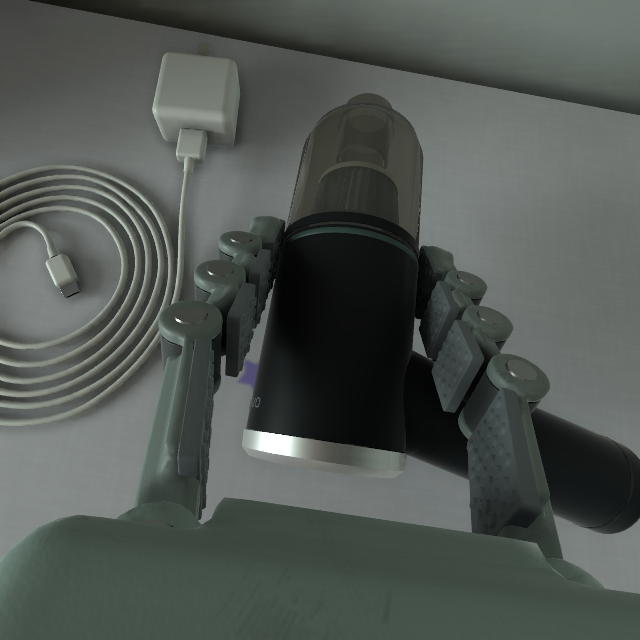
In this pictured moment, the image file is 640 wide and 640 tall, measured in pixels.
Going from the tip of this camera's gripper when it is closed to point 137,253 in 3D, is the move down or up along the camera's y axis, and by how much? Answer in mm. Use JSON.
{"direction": "up", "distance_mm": 20}

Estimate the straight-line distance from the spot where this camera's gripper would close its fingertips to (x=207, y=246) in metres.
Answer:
0.111

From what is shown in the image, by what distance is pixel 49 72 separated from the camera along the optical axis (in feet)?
0.816

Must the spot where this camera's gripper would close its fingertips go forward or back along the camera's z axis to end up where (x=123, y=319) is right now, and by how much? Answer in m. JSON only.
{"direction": "forward", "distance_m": 0.058}

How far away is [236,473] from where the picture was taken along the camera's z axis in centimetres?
18.9

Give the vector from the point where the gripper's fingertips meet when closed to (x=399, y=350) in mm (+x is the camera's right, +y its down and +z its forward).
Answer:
(15, 27, -21)

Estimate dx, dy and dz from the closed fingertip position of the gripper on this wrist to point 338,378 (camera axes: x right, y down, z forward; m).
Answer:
(-0.006, 0.035, -0.033)

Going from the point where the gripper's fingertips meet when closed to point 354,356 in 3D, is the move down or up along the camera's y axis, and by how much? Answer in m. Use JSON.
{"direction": "down", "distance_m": 0.029}

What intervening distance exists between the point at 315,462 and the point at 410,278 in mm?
72

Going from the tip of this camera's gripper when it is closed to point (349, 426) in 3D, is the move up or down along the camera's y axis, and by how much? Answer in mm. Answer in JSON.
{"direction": "down", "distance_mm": 49}

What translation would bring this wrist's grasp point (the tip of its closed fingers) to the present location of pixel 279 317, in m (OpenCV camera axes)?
(-0.025, 0.016, -0.017)

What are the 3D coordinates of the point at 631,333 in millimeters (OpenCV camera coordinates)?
(191, 8, 232)

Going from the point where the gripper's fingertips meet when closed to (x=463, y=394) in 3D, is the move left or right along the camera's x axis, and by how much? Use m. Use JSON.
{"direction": "right", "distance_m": 0.030}

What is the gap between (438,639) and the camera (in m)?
0.036

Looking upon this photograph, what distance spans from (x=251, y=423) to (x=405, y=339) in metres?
0.059

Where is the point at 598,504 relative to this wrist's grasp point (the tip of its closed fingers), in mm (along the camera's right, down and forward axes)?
(87, 83, -14)

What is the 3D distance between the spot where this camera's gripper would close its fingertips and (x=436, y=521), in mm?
135

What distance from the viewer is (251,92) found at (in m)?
0.259

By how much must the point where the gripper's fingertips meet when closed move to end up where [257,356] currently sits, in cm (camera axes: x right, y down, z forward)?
(-4.5, 3.7, 5.8)

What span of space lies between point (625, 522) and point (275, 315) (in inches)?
5.74
